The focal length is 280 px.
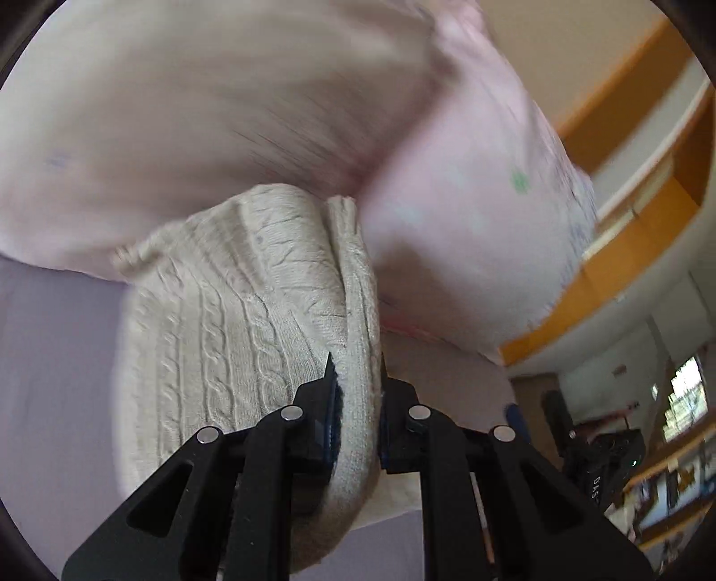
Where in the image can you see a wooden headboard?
[627, 250]

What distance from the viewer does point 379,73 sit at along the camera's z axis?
155 mm

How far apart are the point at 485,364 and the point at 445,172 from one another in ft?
1.41

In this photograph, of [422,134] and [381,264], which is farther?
[381,264]

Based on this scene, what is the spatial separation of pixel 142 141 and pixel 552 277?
1.509 feet

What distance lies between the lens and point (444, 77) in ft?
0.65

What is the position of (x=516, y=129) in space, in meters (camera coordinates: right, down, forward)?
(0.154, -0.157, 0.202)

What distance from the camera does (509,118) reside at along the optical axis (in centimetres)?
19.8

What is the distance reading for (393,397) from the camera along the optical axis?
0.09 metres

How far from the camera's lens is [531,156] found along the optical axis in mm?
217

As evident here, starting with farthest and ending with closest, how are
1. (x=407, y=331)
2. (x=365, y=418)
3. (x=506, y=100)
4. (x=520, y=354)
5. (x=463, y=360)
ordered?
(x=520, y=354), (x=463, y=360), (x=407, y=331), (x=506, y=100), (x=365, y=418)

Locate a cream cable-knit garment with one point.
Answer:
(233,322)

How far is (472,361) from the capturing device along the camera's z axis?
0.49 metres

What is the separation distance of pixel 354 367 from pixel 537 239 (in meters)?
0.29

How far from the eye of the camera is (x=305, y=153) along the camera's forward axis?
180 millimetres

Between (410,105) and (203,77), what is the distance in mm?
180

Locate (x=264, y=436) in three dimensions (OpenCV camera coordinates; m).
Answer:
(-0.025, 0.038, 0.063)

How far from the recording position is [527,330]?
40.7cm

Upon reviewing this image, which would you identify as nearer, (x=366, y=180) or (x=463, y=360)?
(x=366, y=180)
